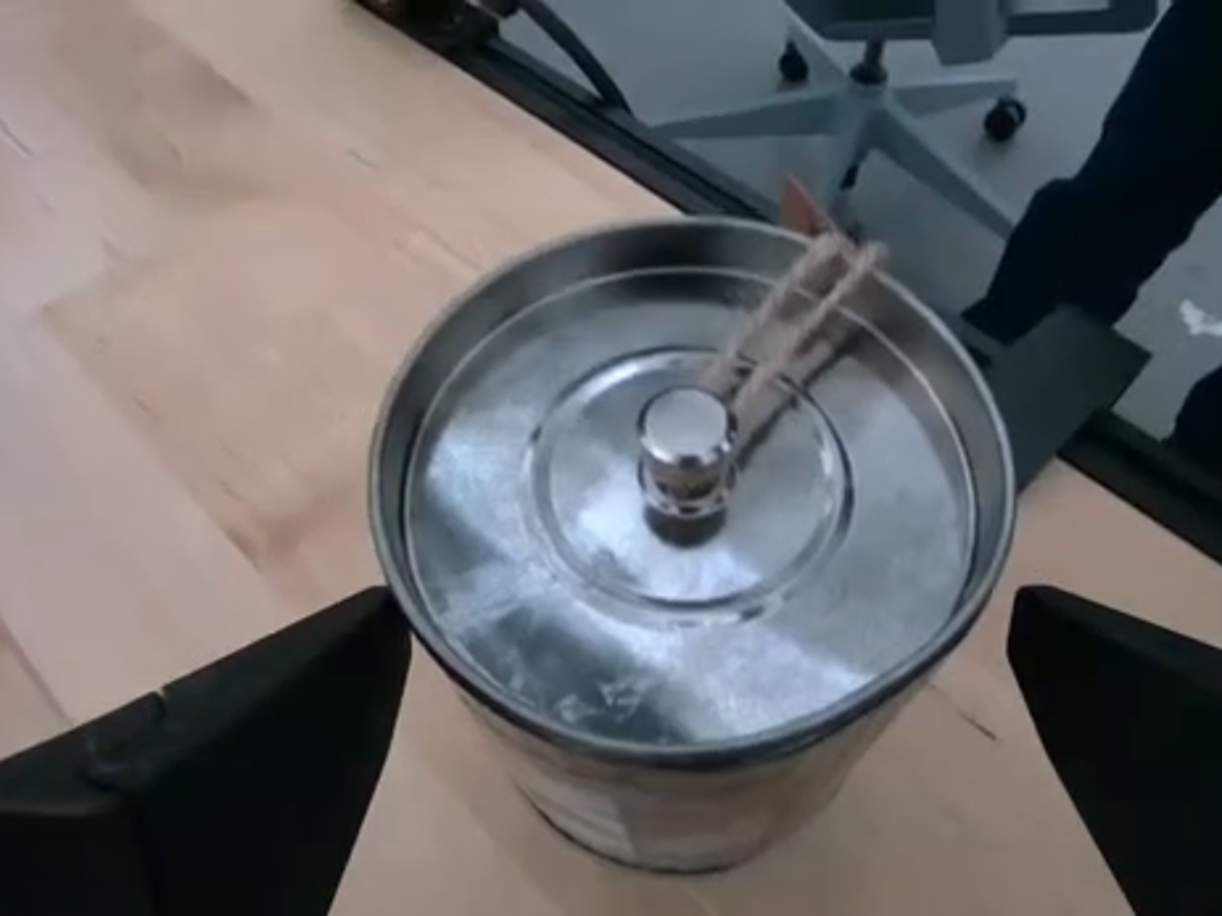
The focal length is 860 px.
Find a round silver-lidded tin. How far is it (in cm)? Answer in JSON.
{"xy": [690, 576], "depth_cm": 10.1}
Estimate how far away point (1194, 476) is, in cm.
20.2
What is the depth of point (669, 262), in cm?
12.2
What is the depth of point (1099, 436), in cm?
20.9
